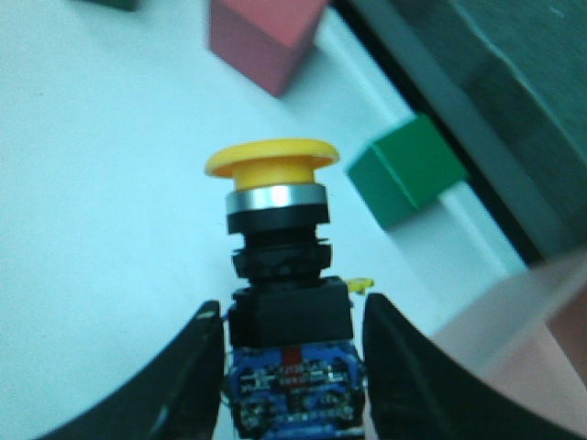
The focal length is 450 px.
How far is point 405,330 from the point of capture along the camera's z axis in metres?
0.094

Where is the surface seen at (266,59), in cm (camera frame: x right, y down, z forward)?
(-2.0, -9.9, 29.6)

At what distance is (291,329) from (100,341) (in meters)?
0.186

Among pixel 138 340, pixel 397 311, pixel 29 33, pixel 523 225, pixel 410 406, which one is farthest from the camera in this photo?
pixel 523 225

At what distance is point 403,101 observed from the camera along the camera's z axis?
0.340 metres

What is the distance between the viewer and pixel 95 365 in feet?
0.797

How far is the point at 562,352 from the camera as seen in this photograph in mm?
308

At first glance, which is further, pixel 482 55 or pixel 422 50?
pixel 422 50

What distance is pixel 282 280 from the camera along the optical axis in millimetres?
107

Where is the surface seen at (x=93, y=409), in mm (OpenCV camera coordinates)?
(-32, 31, 70)

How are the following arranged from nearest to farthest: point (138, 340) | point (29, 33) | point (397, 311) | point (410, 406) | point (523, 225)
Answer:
1. point (410, 406)
2. point (397, 311)
3. point (138, 340)
4. point (29, 33)
5. point (523, 225)

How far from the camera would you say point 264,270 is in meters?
0.106

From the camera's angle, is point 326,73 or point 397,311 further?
point 326,73

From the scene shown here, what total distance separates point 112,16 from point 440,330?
0.997ft

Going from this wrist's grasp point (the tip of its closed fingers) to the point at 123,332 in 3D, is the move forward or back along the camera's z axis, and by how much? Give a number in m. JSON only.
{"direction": "forward", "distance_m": 0.134}

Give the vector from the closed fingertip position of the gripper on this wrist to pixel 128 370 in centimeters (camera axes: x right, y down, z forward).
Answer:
(-9.2, 5.5, 12.9)

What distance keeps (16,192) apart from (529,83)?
30.1cm

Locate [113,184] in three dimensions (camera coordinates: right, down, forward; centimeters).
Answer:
(-11.3, -1.6, 27.7)

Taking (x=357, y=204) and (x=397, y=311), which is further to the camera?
(x=357, y=204)

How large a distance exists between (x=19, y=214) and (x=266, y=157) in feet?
0.704

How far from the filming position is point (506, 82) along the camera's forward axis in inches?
10.57

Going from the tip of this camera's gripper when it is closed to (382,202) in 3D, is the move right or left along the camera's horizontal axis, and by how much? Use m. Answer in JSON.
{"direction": "right", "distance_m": 0.055}

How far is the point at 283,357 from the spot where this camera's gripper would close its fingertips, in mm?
17

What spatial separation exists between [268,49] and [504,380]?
0.859 feet

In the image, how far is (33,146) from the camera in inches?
10.78

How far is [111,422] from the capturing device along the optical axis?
6.6 cm

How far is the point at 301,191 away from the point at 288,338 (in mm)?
34
